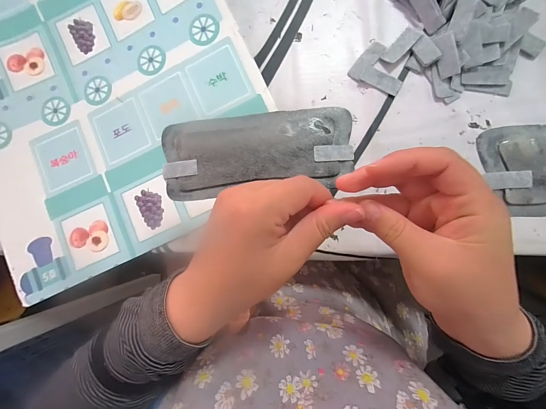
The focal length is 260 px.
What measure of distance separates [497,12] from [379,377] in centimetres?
39.5

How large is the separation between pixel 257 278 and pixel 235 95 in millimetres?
243

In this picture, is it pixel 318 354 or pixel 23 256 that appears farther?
pixel 23 256

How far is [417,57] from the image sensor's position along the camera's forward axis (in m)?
0.295

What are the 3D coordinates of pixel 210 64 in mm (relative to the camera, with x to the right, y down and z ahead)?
(-78, -177, 323)

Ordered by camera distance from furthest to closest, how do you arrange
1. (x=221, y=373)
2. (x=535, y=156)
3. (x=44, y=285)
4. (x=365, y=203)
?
(x=44, y=285) > (x=535, y=156) > (x=221, y=373) > (x=365, y=203)

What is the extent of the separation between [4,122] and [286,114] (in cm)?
37.8

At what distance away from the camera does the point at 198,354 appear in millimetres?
251

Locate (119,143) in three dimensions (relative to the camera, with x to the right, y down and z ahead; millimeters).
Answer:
(-198, -78, 331)

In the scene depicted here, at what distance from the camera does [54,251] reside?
324mm

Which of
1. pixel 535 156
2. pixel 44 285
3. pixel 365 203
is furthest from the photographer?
pixel 44 285

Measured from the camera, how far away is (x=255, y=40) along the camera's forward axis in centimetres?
32.3

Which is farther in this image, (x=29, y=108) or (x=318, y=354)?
(x=29, y=108)

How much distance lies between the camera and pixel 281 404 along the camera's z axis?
0.206 metres

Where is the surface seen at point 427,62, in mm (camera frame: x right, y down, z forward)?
(174, -160, 290)

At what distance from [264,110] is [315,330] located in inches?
10.00

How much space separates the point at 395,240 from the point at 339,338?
0.454 ft

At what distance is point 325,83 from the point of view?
0.314 metres

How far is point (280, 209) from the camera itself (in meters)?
0.154

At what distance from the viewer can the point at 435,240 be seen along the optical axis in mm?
155

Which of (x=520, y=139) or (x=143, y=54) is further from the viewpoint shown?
(x=143, y=54)

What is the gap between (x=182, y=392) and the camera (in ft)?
0.720

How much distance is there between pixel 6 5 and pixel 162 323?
0.489 m
